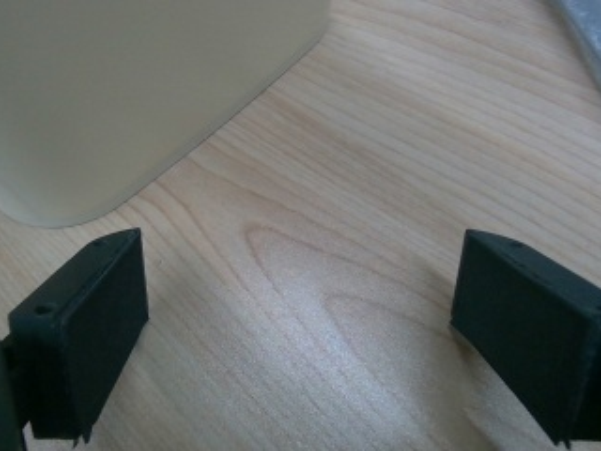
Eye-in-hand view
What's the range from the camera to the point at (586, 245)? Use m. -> Around 0.121 meters
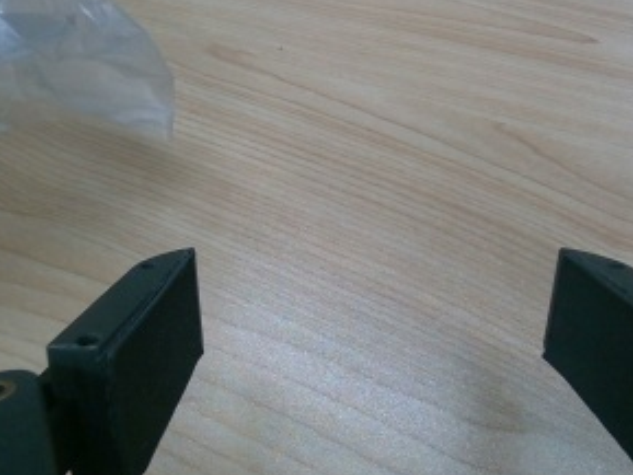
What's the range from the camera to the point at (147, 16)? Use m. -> Around 0.208 meters
